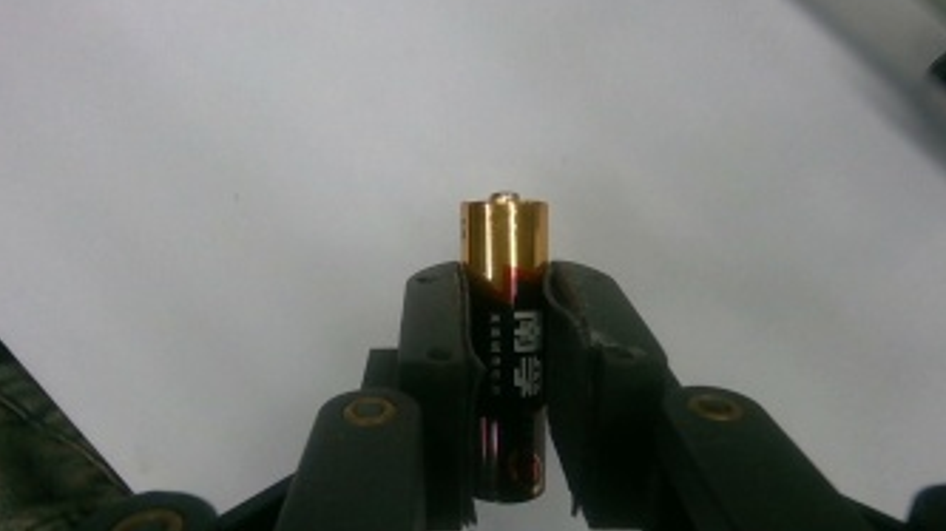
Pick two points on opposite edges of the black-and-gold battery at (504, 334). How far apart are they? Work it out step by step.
Actual size ≈ 4.7 cm
Edges: (504, 194), (504, 501)
Size in the image = 501 - 194 = 307 px
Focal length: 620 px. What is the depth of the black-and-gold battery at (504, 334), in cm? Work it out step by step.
Depth = focal length × actual size / size in the image = 620 × 4.7 / 307 = 9.5 cm
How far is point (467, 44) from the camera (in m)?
0.129
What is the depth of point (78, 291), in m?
0.146
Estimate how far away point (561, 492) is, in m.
0.130
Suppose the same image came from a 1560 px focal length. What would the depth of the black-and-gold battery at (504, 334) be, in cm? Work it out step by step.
Depth = focal length × actual size / size in the image = 1560 × 4.7 / 307 = 23.9 cm
